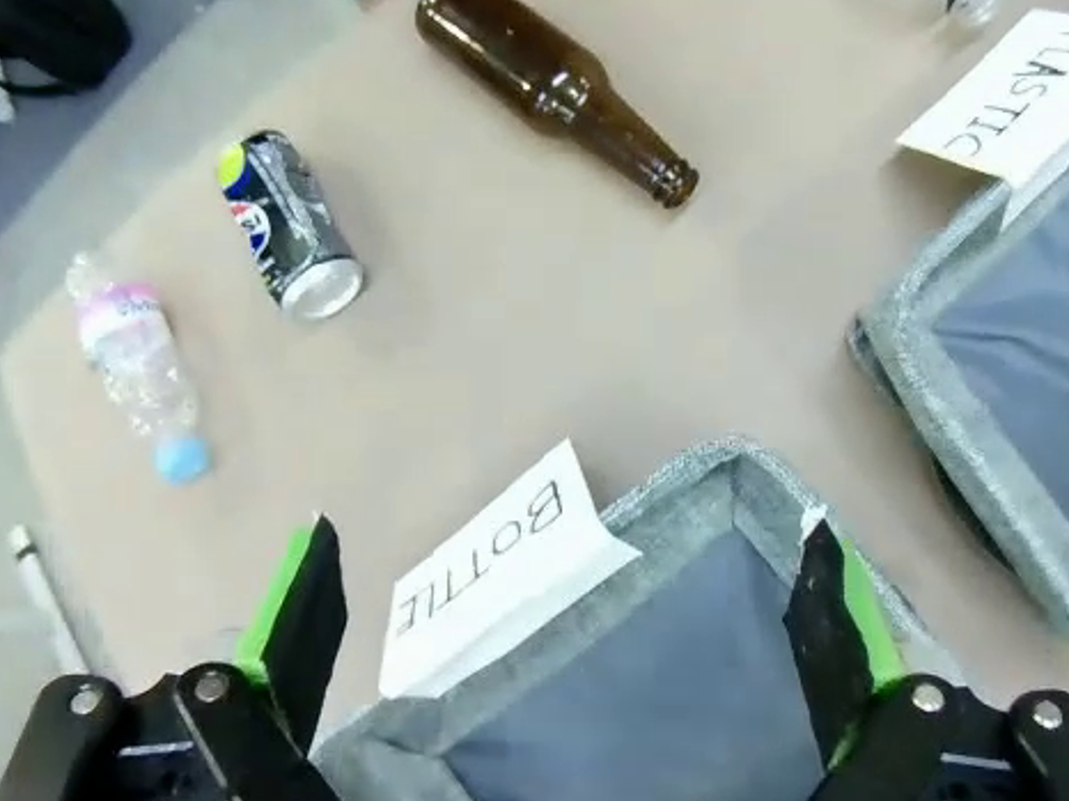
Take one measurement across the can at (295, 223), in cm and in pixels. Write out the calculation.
Physical span: about 5.0 cm
Opposite edges: (251, 247), (326, 208)
Apparent span = sqrt((326 - 251)^2 + (247 - 208)^2) = 85 px
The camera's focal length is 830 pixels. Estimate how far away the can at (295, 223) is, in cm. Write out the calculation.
Distance = focal length * physical span / apparent span = 830 * 5.0 / 85 = 48.8 cm
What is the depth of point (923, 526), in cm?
38.1
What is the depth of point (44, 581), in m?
1.485
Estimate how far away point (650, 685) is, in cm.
40.4
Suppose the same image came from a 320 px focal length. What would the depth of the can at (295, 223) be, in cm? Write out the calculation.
Distance = focal length * physical span / apparent span = 320 * 5.0 / 85 = 18.8 cm
